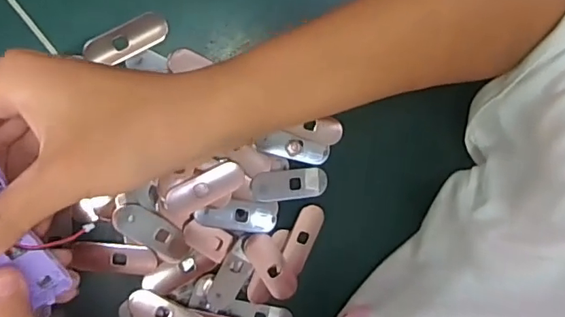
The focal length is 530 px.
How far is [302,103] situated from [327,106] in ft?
0.057

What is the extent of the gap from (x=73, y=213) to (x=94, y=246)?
0.023 metres

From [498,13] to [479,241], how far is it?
0.385 ft

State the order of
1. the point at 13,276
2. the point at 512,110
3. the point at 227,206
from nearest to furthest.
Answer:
the point at 13,276 < the point at 512,110 < the point at 227,206

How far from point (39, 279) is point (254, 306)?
13.0 cm

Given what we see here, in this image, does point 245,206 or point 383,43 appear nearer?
point 383,43

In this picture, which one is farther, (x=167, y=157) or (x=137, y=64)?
(x=137, y=64)

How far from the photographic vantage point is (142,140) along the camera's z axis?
20.8 cm

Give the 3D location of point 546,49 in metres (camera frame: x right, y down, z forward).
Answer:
(0.136, -0.056, 0.270)

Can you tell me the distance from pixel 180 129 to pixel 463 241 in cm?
16.9

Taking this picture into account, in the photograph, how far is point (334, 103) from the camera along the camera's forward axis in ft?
0.872

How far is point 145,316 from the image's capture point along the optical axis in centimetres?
32.1

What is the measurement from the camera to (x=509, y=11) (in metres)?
0.266

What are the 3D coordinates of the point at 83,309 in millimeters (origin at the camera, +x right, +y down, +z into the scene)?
(-120, 91, 320)

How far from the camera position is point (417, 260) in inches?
13.02

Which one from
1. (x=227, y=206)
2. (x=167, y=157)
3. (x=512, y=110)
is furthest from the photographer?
(x=227, y=206)

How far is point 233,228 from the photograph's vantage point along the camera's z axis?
325 mm

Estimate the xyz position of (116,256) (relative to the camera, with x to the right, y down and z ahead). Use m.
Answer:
(-0.100, 0.059, 0.318)

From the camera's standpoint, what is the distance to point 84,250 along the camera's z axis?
316 millimetres

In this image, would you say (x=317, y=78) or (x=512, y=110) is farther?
(x=512, y=110)

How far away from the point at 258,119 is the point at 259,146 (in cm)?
8.8

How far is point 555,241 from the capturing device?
8.97 inches

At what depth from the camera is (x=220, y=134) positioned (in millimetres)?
230
